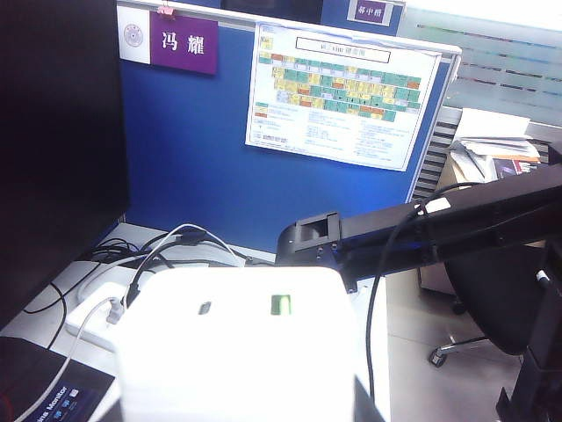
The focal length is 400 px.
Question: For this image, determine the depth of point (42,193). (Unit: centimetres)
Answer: Close to 40.7cm.

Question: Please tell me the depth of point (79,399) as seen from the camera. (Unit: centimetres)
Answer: Its depth is about 47.9cm.

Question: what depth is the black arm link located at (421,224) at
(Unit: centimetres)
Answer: I'd say 33.4cm.

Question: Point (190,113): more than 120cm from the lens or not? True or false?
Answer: False.

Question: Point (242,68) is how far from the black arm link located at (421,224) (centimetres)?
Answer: Roughly 44.9cm in a straight line.

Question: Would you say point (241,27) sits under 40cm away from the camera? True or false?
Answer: False.

